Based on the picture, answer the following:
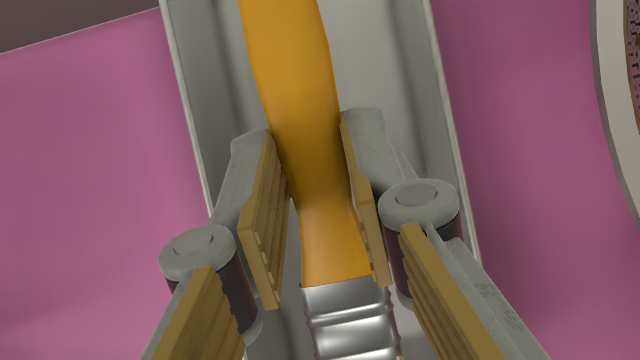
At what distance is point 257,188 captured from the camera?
149 millimetres

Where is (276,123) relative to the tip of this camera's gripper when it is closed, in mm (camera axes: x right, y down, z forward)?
(-11, -17, 5)

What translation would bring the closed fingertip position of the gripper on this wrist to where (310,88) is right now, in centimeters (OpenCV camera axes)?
(-0.1, -2.7, 0.3)

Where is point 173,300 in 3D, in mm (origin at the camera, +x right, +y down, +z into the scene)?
(-28, 23, 115)

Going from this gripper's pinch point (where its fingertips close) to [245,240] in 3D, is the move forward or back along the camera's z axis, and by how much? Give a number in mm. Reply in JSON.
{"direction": "back", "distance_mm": 38}

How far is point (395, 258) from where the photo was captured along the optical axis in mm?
127

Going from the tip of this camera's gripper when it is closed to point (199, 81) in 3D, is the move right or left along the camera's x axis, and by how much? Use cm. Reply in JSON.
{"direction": "left", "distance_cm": 4.8}

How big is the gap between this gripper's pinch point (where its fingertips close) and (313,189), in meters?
0.008

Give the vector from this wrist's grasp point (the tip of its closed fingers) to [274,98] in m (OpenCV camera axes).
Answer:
(-0.012, -0.024, 0.004)

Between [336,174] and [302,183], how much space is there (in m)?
0.011

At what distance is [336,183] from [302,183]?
0.010 meters

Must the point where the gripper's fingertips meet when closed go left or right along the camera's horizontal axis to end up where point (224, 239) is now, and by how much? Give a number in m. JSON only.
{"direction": "left", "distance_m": 0.019}

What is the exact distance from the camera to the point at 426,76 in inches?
9.45

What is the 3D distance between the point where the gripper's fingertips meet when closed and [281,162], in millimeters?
14

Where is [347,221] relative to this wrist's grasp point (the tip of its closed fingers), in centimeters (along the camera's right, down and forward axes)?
(1.0, 1.3, 0.9)

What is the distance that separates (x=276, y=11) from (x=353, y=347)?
105mm

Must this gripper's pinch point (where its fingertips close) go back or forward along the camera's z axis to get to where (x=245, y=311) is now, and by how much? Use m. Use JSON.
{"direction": "back", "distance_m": 0.040}

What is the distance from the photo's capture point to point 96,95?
29.6 cm

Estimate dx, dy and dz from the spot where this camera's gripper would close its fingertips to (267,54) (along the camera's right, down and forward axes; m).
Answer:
(-0.014, -0.036, 0.002)

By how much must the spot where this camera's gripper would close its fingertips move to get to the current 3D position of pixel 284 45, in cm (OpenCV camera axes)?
(-0.9, -3.9, 0.1)
